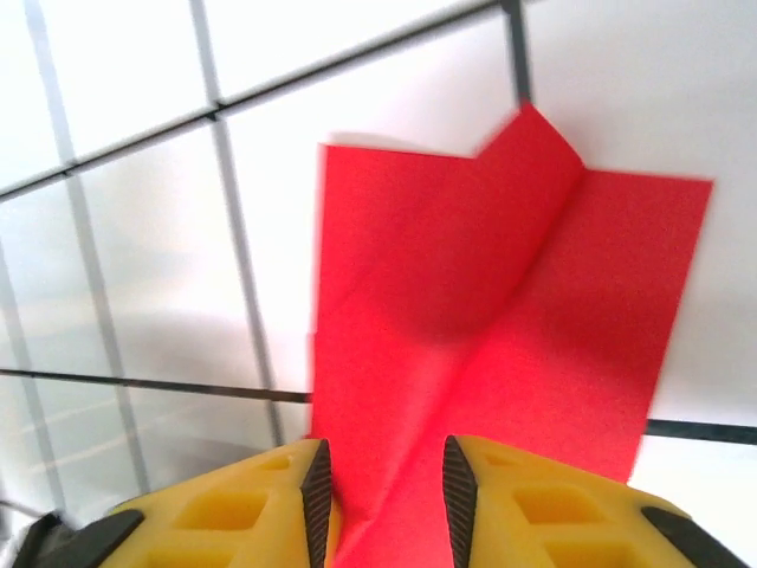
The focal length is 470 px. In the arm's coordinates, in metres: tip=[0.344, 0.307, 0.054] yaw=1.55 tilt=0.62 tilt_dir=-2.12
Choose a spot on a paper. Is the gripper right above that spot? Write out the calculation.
Paper: pixel (474, 342)
Where the gripper would land: (467, 392)
Offset right in the picture ~ 0.003 m
Offset up in the picture ~ 0.014 m
Picture right, in the arm's axes = (cos(yaw), sin(yaw)) = (cos(1.55), sin(1.55)) = (0.021, 1.000)
Picture up, in the arm's axes = (-sin(yaw), cos(yaw)) = (-1.000, 0.021)
Move = offset right * picture right + offset up * picture up = 0.003 * (0.021, 1.000) + 0.014 * (-1.000, 0.021) = (-0.014, 0.003) m
Target = tip + move = (0.344, 0.307) + (-0.014, 0.003) = (0.330, 0.310) m
Length of the move = sqrt((-0.014)**2 + 0.003**2) = 0.014 m
Lined up (within 0.02 m)? 0.014 < 0.02, so yes
